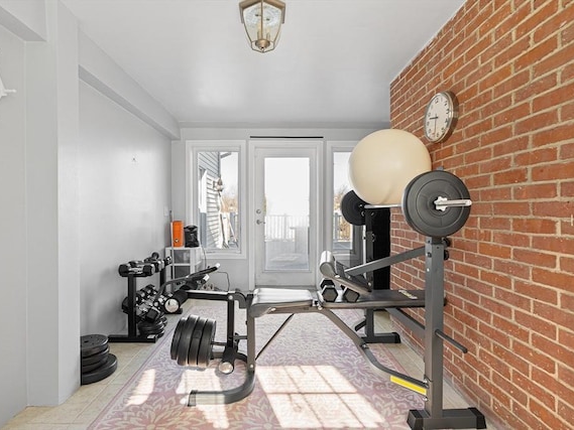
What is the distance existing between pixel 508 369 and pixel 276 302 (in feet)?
4.22

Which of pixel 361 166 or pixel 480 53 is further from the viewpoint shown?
pixel 361 166

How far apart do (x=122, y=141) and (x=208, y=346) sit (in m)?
2.20

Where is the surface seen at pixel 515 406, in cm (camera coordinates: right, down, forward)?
(110, 92, 181)

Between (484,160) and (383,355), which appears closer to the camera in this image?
(484,160)

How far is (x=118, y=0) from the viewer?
6.96 feet

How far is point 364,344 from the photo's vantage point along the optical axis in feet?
7.74

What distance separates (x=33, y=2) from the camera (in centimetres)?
196

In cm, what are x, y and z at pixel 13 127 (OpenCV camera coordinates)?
(-151, -49, 200)

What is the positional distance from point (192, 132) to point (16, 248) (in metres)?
3.54

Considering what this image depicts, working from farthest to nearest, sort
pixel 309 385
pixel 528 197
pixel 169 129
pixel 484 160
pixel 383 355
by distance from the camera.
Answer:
pixel 169 129
pixel 383 355
pixel 309 385
pixel 484 160
pixel 528 197

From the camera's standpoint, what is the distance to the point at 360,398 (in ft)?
7.56

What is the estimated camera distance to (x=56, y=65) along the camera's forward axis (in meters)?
2.09

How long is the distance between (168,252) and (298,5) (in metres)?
3.53

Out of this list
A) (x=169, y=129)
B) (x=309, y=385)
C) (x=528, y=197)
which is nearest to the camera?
(x=528, y=197)

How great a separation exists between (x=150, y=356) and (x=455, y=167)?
263 centimetres

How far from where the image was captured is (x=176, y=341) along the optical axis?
94.9 inches

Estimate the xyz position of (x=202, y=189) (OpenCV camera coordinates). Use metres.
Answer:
(-1.25, -0.37, 5.38)

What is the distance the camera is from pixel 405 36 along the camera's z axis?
2655mm

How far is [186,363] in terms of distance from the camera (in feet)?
7.84

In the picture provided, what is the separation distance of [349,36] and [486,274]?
1.81 metres

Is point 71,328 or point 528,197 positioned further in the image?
point 71,328

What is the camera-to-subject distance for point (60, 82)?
2122 millimetres
